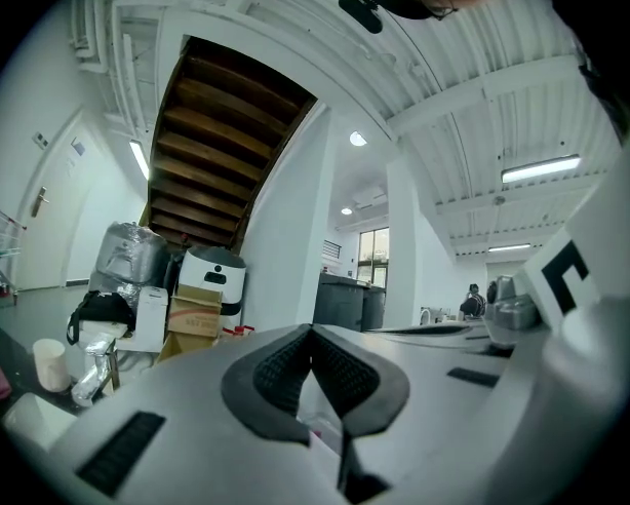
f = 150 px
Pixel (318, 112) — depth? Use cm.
Roughly 125.7cm.

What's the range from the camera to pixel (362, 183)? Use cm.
It's roughly 562.2cm from the lens.

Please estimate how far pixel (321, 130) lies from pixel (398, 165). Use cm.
approx 90.1cm

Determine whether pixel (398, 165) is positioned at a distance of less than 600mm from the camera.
No

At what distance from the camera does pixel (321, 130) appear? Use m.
That's 1.042m.

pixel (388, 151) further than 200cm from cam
No

